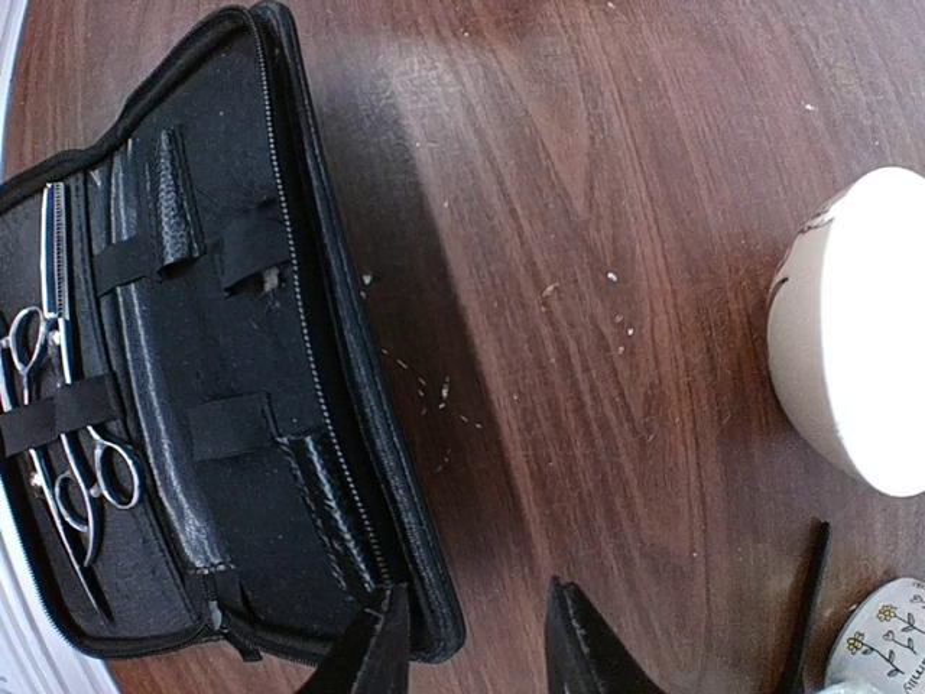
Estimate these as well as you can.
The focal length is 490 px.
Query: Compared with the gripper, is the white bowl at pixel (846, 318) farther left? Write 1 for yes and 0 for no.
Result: 0
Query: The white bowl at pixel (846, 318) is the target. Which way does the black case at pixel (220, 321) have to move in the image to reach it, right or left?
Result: right
